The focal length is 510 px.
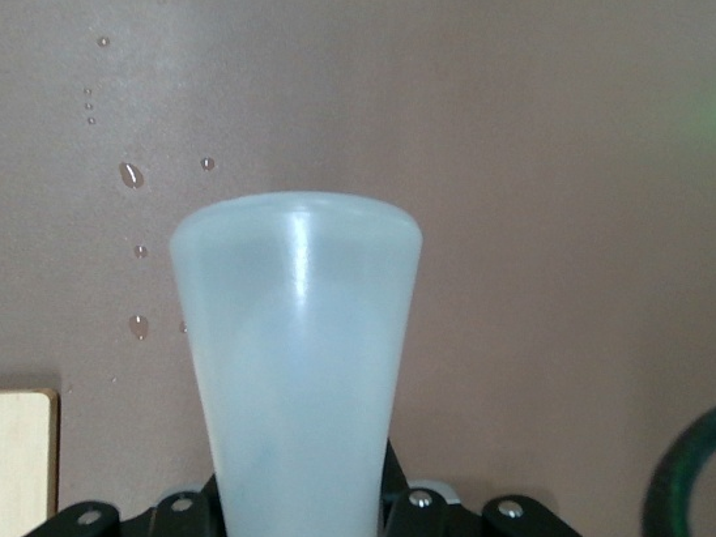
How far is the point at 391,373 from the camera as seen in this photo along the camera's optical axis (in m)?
0.128

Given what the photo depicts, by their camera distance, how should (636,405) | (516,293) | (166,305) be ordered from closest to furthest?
(166,305) → (516,293) → (636,405)

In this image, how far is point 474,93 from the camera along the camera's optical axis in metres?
0.385

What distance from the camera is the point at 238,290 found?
0.391ft

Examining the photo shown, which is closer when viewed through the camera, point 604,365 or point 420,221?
point 420,221

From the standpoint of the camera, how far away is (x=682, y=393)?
0.428m

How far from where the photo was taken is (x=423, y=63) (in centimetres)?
37.5

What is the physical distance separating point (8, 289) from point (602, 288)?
0.424m

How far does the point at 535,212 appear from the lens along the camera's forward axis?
15.58 inches

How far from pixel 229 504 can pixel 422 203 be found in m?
0.281

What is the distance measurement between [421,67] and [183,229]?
29.5 centimetres

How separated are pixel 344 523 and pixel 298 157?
0.889 feet

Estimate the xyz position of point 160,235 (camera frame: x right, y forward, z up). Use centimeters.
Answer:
(-12.8, 32.3, 2.1)

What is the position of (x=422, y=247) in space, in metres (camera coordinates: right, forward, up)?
(0.047, 0.370, 0.015)

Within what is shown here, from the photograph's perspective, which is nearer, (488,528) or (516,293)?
(488,528)

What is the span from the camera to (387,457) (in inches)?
5.39

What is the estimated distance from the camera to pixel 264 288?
11.6 centimetres

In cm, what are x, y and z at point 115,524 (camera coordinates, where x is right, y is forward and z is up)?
(-5.4, 11.0, -5.7)

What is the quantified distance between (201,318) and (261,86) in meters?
0.258

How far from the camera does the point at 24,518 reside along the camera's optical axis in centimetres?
28.1

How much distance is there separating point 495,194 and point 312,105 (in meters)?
0.152

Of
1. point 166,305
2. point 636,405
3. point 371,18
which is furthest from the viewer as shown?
point 636,405

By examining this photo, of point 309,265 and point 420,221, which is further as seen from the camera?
point 420,221
